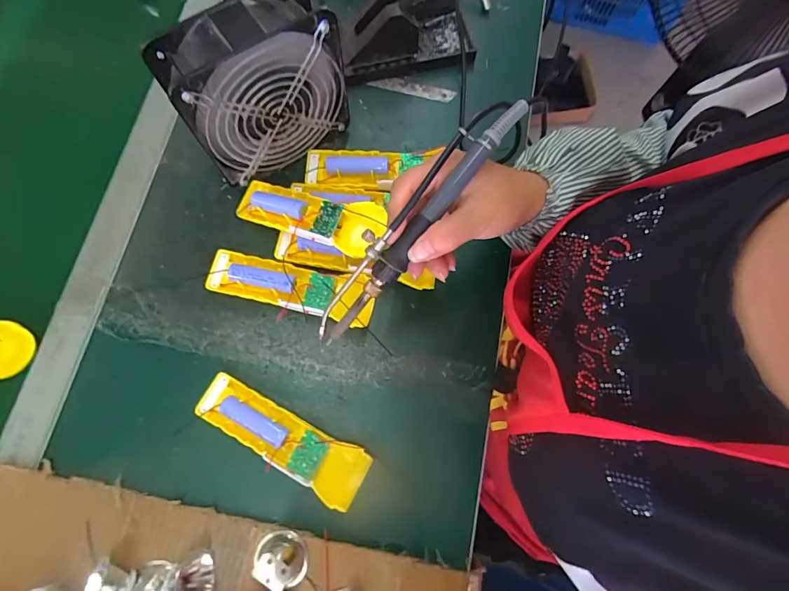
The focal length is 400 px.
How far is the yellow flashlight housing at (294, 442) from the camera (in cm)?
36.0
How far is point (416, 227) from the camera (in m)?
0.254
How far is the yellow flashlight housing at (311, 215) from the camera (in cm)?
38.2
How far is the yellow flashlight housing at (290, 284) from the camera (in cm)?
39.5
